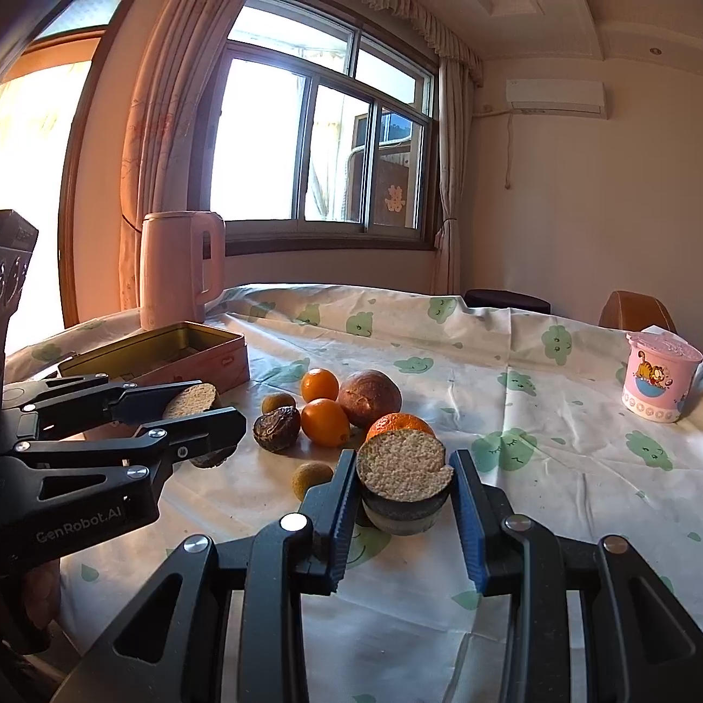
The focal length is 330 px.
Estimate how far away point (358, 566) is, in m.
0.143
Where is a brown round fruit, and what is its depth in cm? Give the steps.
Location: (370, 396)
Edge pixels: (344, 410), (393, 382)
Span in pixels = sqrt((393 - 344)**2 + (410 - 382)**2) = 56 px
Actual span ~ 4.2 cm
Distance from the camera = focal length * actual span / span in pixels = 330 * 4.2 / 56 = 24.8 cm
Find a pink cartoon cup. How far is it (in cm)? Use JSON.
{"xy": [661, 367], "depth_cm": 27.6}
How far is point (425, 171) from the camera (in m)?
2.127
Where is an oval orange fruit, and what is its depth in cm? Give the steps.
Location: (324, 420)
Edge pixels: (301, 423), (349, 423)
Span in pixels = 349 - 301 = 48 px
Actual span ~ 3.5 cm
Distance from the camera = focal length * actual span / span in pixels = 330 * 3.5 / 48 = 24.1 cm
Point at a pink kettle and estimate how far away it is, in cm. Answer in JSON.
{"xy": [171, 245], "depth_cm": 43.8}
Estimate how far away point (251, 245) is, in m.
1.274
